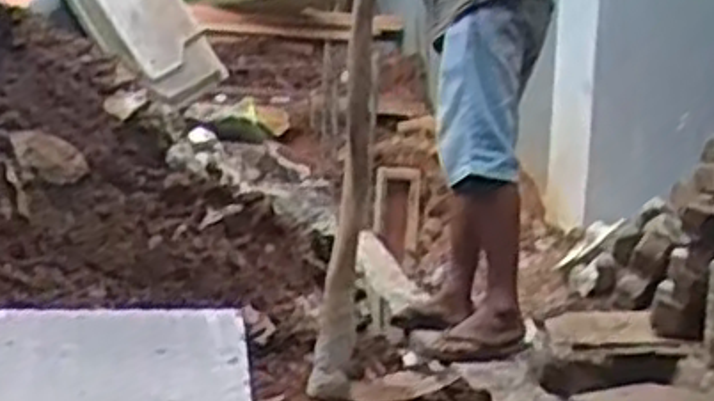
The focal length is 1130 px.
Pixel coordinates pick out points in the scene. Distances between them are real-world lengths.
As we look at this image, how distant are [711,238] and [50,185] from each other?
130.7 centimetres

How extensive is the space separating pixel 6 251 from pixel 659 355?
4.166 feet

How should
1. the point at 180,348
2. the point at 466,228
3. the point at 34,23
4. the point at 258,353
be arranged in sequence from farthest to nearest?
the point at 466,228
the point at 34,23
the point at 258,353
the point at 180,348

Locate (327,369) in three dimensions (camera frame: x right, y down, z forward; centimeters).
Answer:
(-4.8, 27.9, 185.4)

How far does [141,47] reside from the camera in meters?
2.823

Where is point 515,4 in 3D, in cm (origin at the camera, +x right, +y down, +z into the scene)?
(38.3, -47.3, 271.1)

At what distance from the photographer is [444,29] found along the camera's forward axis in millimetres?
2734

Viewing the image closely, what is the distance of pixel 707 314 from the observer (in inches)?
86.61

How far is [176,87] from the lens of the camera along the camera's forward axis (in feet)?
9.309

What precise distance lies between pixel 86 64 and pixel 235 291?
0.656 metres

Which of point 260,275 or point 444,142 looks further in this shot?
point 444,142

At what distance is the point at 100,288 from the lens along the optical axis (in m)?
2.023

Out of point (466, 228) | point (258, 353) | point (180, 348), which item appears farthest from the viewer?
point (466, 228)

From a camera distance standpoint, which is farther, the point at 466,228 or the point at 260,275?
the point at 466,228

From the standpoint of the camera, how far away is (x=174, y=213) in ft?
7.608

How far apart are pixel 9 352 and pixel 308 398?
99.5 centimetres

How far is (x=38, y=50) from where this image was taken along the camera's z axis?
94.19 inches

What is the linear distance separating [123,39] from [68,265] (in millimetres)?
926

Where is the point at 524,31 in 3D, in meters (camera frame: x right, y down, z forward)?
(0.416, -0.420, 2.785)

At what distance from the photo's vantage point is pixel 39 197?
2061 millimetres

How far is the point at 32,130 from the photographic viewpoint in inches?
86.33

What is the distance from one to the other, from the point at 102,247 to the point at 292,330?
37.7cm

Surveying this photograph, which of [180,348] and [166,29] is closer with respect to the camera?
[180,348]
